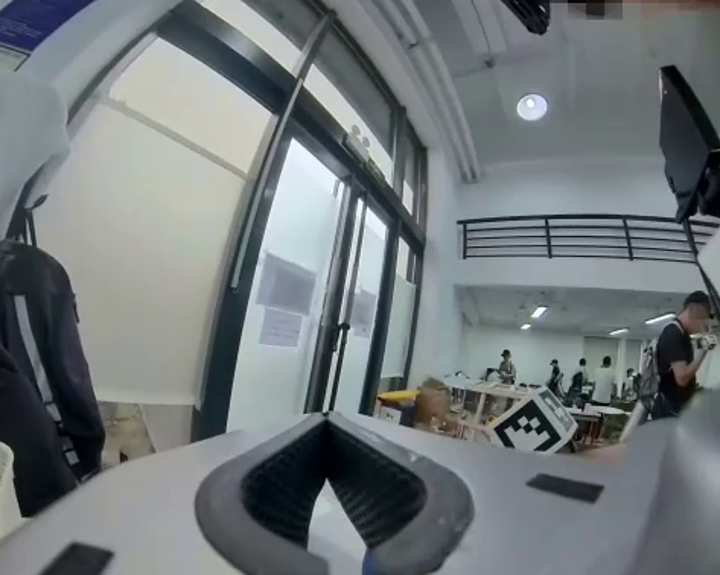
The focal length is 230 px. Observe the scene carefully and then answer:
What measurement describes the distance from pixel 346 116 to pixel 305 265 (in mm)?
1545

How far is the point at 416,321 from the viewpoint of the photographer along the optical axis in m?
3.136

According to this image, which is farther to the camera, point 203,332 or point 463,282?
point 463,282

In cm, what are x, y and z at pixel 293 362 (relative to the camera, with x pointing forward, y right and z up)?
(136.6, -41.7, -47.9)

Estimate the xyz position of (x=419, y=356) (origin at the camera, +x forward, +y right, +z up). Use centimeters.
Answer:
(299.2, 80.5, -90.9)

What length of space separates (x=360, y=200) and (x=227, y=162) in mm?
1164

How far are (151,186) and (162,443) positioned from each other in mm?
1183

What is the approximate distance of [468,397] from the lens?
1720mm

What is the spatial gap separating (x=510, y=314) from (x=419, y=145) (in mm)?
4041

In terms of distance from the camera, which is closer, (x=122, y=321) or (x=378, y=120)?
(x=122, y=321)

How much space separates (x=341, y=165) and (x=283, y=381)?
1.647 meters

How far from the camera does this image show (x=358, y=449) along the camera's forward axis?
79mm

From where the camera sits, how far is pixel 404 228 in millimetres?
2765

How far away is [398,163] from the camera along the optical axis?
2731mm

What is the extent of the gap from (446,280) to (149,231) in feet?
11.485

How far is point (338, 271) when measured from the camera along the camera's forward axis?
5.548ft

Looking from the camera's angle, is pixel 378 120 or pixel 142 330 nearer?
pixel 142 330

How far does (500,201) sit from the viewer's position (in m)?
4.126

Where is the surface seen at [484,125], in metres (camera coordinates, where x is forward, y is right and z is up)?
(3.596, 2.330, 2.922)

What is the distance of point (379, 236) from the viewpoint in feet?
7.530

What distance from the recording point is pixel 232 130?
1.016 meters

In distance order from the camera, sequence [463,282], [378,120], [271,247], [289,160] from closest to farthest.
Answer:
1. [271,247]
2. [289,160]
3. [378,120]
4. [463,282]

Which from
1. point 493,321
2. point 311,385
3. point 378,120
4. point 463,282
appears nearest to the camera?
point 311,385
